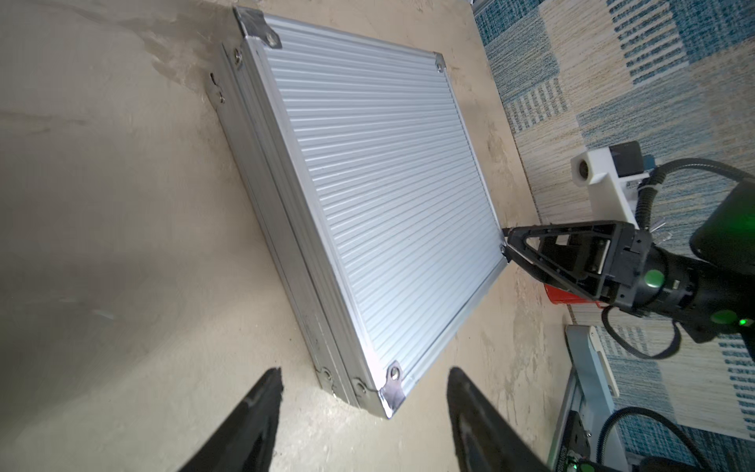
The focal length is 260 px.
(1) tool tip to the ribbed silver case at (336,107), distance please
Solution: Approximately 135 mm
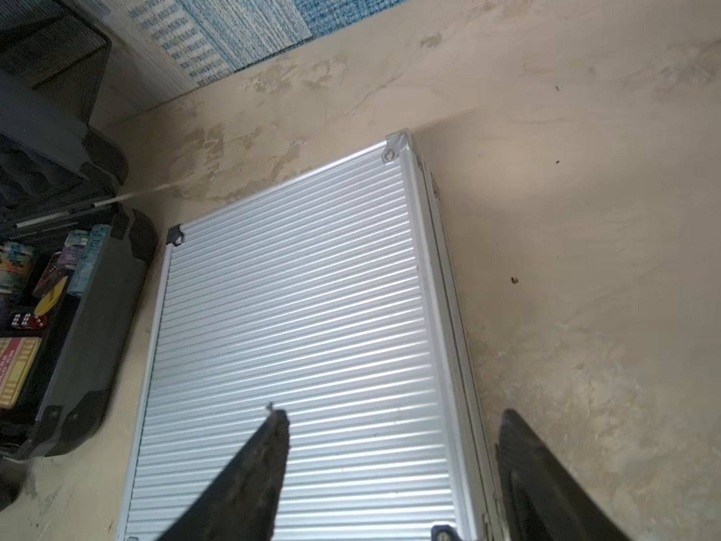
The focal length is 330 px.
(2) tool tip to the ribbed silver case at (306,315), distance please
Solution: Approximately 109 mm
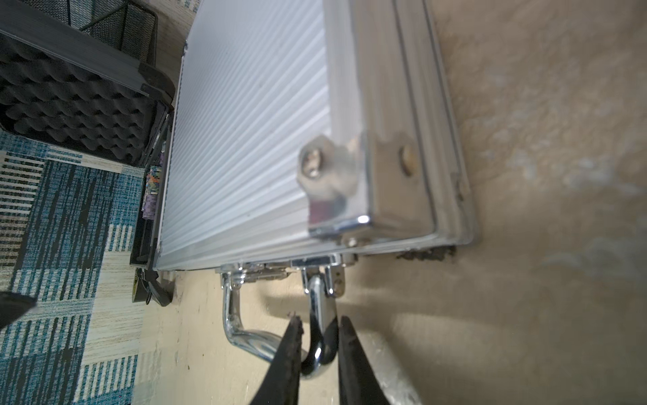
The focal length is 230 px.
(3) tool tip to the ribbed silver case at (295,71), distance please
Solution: Approximately 92 mm
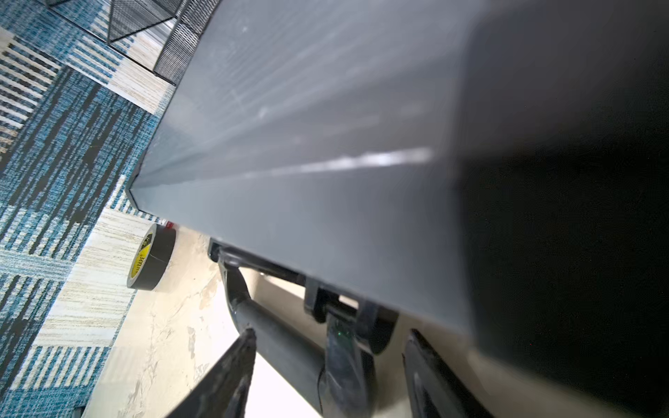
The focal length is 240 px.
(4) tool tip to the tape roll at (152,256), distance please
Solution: Approximately 405 mm
